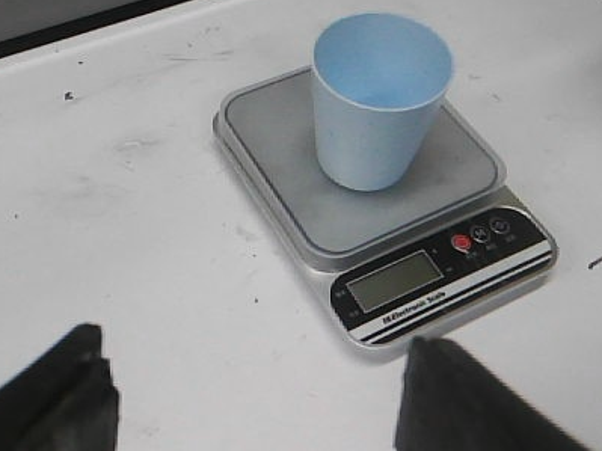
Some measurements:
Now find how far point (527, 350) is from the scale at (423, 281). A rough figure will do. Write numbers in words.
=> seven centimetres
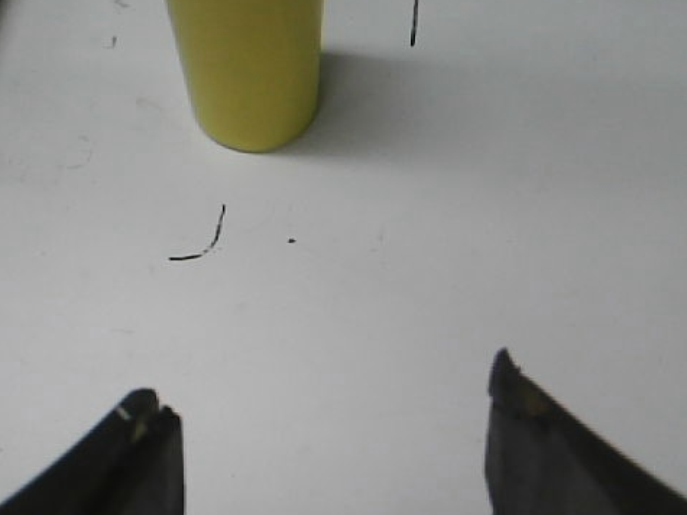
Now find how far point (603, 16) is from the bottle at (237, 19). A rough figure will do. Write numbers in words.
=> twenty-three centimetres
